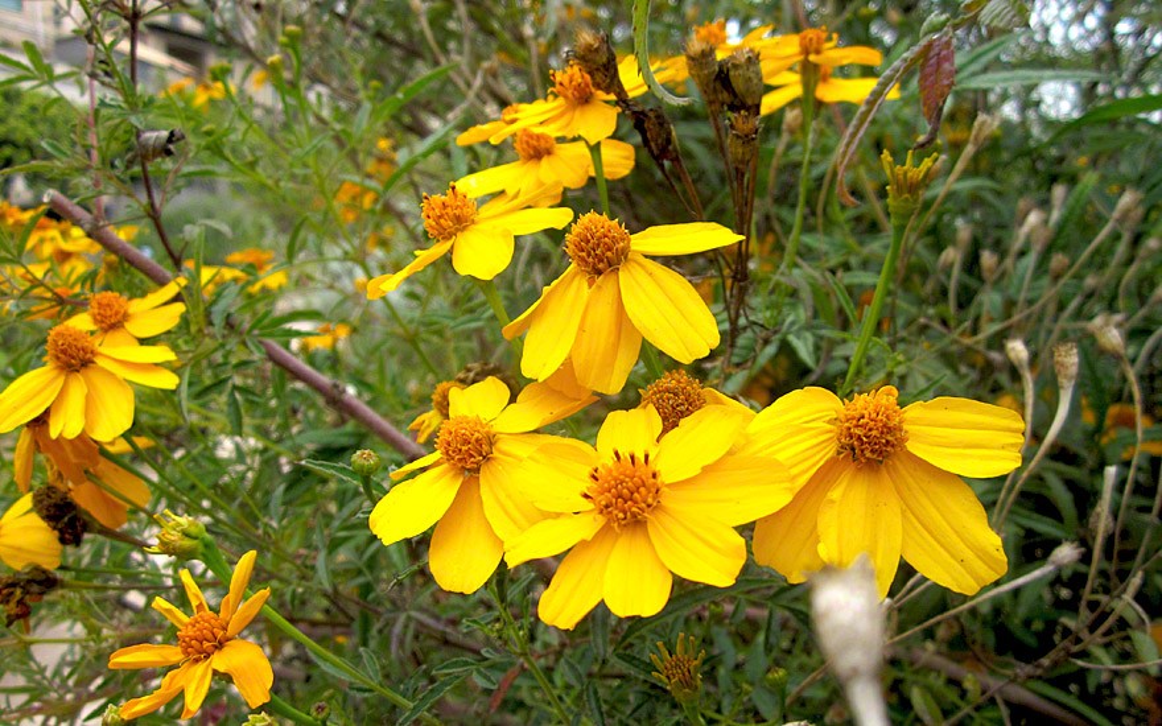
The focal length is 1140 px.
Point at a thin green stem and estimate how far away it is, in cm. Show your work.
Pixel: (876, 302)
Opposite edges: (845, 395), (903, 222)
Size in pixels = √((903 − 845)² + (395 − 222)²) = 182 px
True size ≈ 3.0 cm
Distance from the camera = focal length × true size ÷ size in pixels = 1140 × 3.0 ÷ 182 = 18.8 cm
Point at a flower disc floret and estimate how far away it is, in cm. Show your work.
Pixel: (625, 489)
Opposite edges: (597, 511), (652, 466)
Size in pixels = √((652 − 597)² + (511 − 466)²) = 71 px
True size ≈ 1.1 cm
Distance from the camera = focal length × true size ÷ size in pixels = 1140 × 1.1 ÷ 71 = 17.7 cm
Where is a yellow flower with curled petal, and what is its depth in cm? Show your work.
Pixel: (647, 512)
Opposite edges: (510, 565), (769, 457)
Size in pixels = √((769 − 510)² + (565 − 457)²) = 281 px
True size ≈ 4.1 cm
Distance from the camera = focal length × true size ÷ size in pixels = 1140 × 4.1 ÷ 281 = 16.6 cm
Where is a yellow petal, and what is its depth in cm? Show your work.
Pixel: (944, 527)
Opposite edges: (897, 454), (983, 586)
Size in pixels = √((983 − 897)² + (586 − 454)²) = 158 px
True size ≈ 2.3 cm
Distance from the camera = focal length × true size ÷ size in pixels = 1140 × 2.3 ÷ 158 = 16.6 cm
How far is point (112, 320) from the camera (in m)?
0.247
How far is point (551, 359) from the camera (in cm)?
18.1
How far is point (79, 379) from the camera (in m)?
0.236
